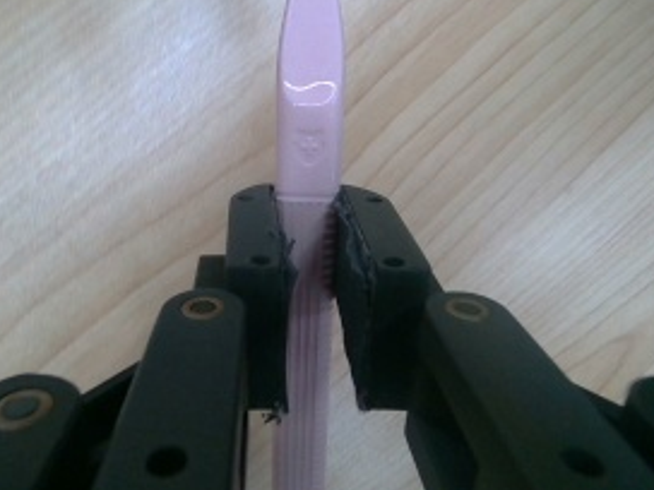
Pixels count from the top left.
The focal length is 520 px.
**Question:** Is it the ribbed handle at 308,347 or the point at 532,467 that's farther from the camera?
**Answer:** The ribbed handle at 308,347

**Question:** Figure out whether the point at 102,416 or the point at 643,202 is nearer the camera.
**Answer:** The point at 102,416

**Question:** Check the photo: how much farther is the point at 359,479 than the point at 176,118?
**Answer:** 2.5 cm

**Question:** How far is the point at 1,332 from where the picture was taken?
**Answer:** 13.6 cm

**Question:** what depth is the point at 191,20 at
**Answer:** 14.1 cm

**Question:** How far apart are the point at 191,20 and the ribbed handle at 308,347 in real space, point to point?
**Answer:** 9.7 cm

